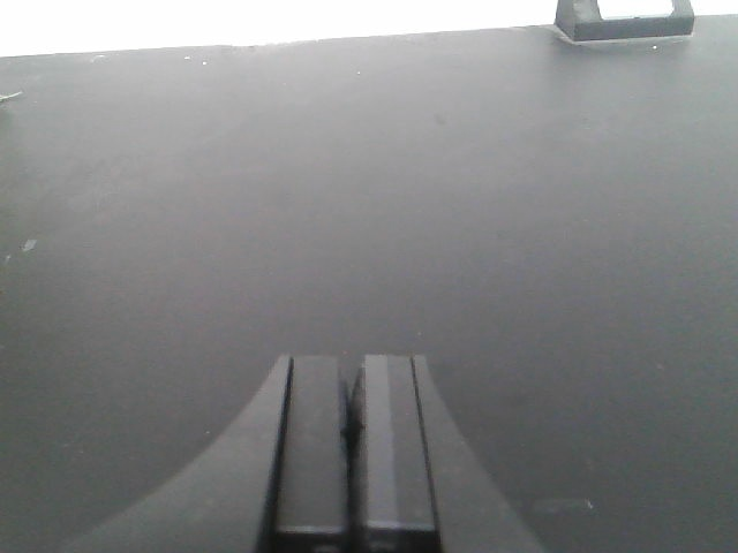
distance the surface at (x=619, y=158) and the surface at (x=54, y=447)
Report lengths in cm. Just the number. 44.1
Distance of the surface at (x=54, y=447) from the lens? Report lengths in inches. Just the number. 10.8
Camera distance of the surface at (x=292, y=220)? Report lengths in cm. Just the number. 41.7
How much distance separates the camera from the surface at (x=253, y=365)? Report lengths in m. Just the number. 0.315
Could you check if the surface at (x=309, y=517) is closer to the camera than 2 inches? no
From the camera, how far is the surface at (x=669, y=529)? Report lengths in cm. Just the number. 22.1
